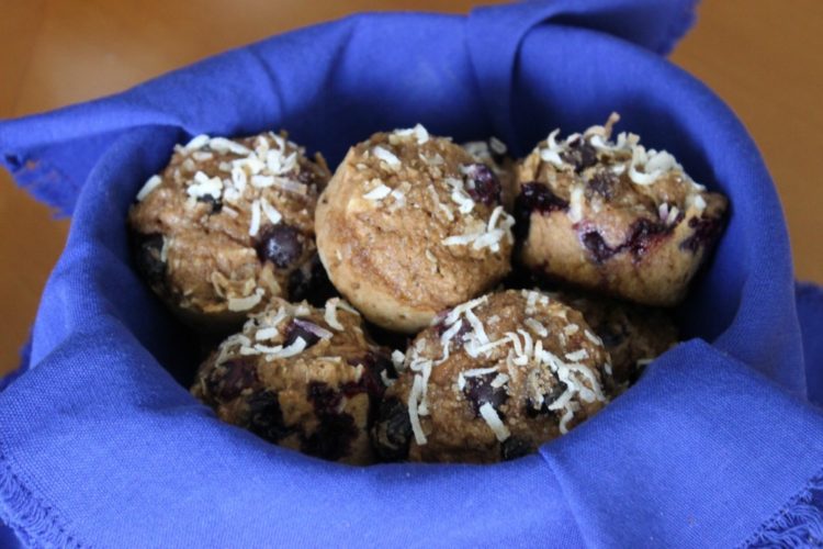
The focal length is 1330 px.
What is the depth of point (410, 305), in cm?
40.1
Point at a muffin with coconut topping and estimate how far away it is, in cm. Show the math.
Location: (493, 382)
Opposite edges: (372, 433), (598, 338)
Size in the image = √((598 − 372)² + (433 − 338)²) = 245 px
Actual size ≈ 6.9 cm
Distance from the camera = focal length × actual size / size in the image = 1330 × 6.9 / 245 = 37.5 cm
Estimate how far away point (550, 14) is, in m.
0.473
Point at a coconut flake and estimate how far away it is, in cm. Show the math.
Location: (414, 411)
Opposite edges: (415, 376), (418, 444)
Size in the image = √((418 − 415)² + (444 − 376)²) = 68 px
Actual size ≈ 1.9 cm
Distance from the camera = focal length × actual size / size in the image = 1330 × 1.9 / 68 = 37.2 cm
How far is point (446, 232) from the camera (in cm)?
40.3
